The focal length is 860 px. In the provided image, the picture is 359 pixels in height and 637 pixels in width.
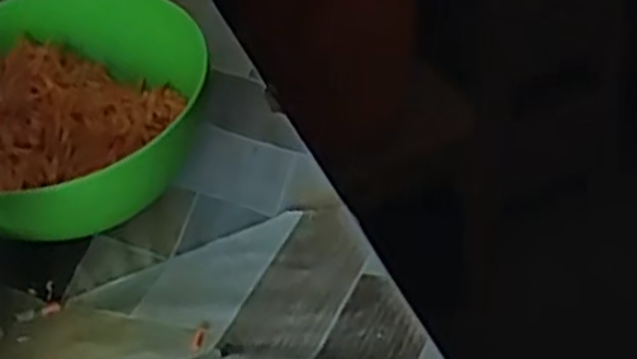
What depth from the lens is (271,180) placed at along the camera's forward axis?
1.838ft

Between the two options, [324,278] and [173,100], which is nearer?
[324,278]

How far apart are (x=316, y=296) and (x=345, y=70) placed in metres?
0.941

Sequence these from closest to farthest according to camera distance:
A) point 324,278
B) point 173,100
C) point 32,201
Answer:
point 32,201
point 324,278
point 173,100

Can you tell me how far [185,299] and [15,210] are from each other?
0.105 meters

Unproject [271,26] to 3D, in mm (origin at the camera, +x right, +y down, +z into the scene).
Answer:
(-71, -230, 1286)

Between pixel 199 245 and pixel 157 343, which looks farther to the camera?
pixel 199 245

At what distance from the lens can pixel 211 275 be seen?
50.3 centimetres

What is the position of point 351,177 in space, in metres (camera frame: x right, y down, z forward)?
(0.057, -0.004, 1.489)

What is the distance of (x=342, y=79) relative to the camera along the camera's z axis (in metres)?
1.420

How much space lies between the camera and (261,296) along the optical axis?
1.616ft

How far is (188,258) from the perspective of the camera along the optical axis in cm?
51.4

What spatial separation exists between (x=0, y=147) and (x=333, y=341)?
23.8cm

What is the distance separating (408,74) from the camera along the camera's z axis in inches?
54.02

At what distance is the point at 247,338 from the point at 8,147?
194mm

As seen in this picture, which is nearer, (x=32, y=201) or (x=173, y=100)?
(x=32, y=201)

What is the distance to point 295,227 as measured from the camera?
52.1 cm

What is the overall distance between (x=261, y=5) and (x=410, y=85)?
0.966 feet

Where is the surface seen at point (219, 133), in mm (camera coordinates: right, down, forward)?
(-67, -31, 582)

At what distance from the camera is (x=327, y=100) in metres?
1.397

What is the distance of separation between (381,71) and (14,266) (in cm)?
93.2

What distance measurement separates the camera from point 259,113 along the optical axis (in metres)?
0.587

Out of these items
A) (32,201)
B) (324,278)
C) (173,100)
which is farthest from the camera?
(173,100)
